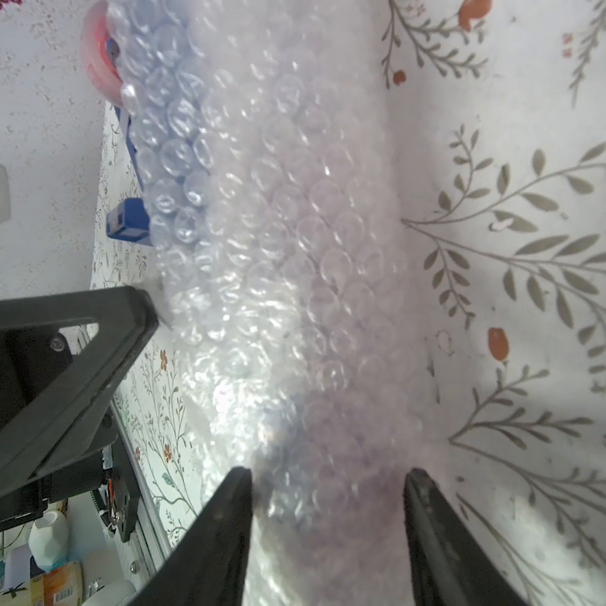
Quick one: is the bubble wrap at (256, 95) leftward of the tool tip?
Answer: Yep.
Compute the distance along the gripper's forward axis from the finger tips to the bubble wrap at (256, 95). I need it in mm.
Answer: 48 mm.
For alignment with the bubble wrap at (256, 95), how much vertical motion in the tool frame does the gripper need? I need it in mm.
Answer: Up 93 mm.
